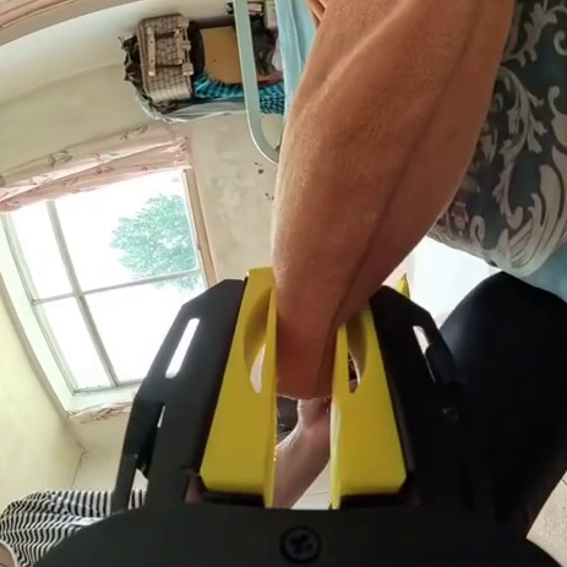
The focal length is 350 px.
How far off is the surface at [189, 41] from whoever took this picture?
Approximately 210.7 cm

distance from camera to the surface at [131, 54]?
Approximately 208.7 cm

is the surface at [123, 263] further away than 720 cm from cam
No

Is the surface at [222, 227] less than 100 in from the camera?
No

